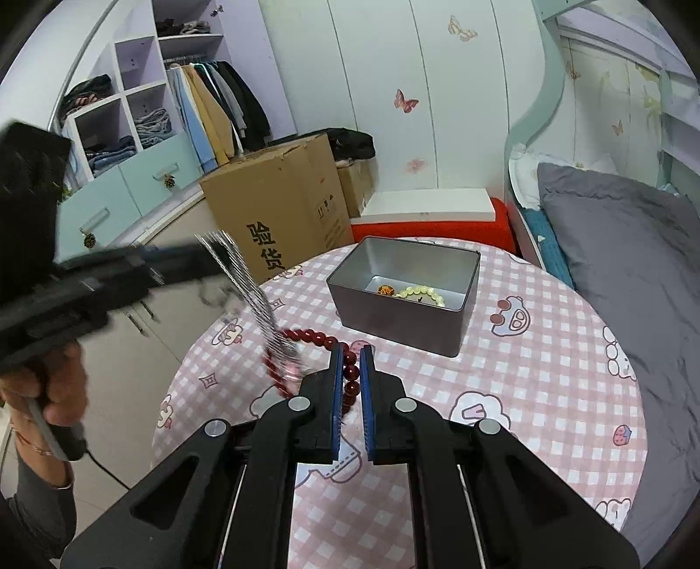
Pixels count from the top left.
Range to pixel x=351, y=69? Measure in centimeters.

Approximately 103.7 centimeters.

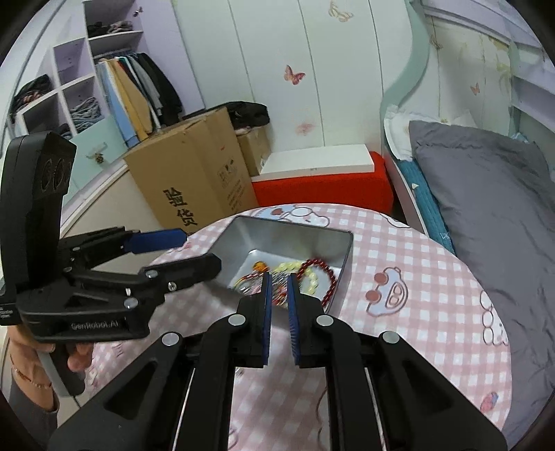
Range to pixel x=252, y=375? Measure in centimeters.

Approximately 17.4 centimeters.

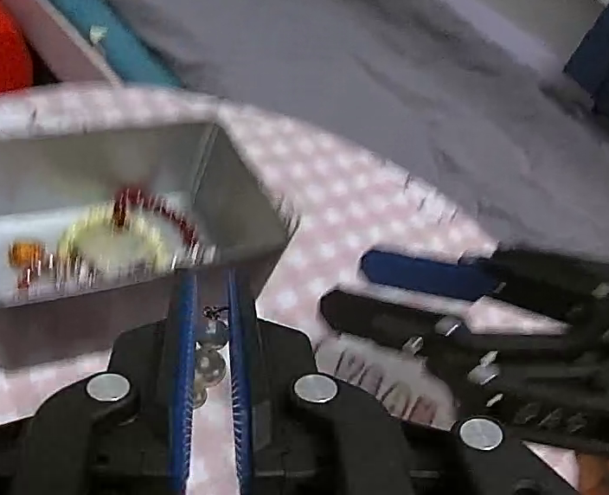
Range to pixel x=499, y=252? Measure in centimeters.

Approximately 24.0 centimeters.

